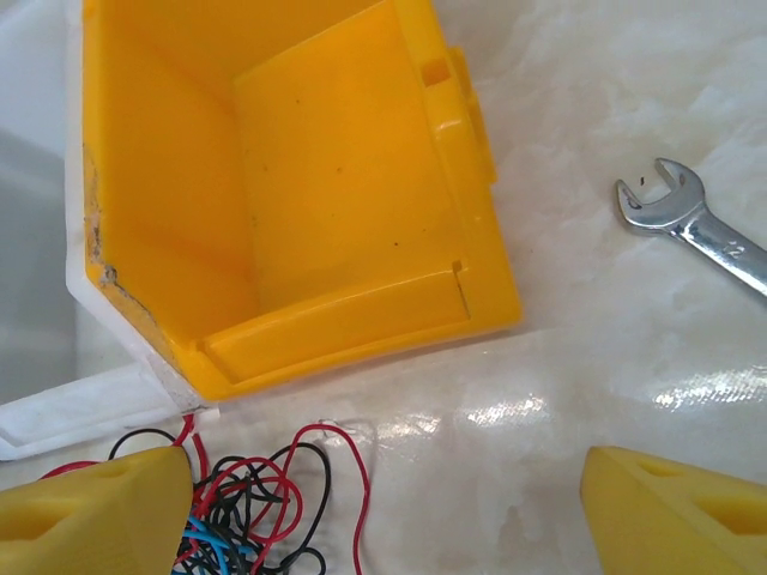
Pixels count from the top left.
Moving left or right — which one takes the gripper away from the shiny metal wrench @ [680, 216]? Left.
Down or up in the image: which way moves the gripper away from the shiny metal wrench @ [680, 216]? Down.
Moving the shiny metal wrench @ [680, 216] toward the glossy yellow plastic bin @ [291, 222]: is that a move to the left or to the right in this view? Left.
